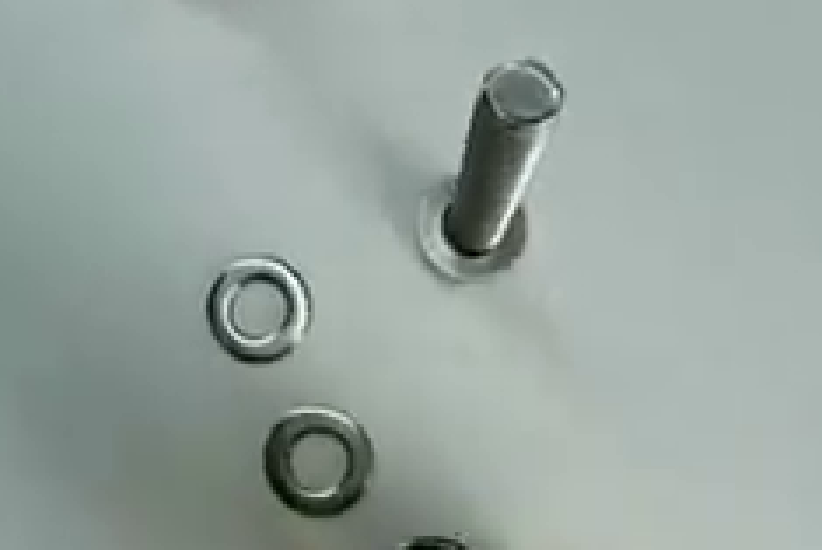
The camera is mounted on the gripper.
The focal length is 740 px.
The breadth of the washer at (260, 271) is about 19 mm.
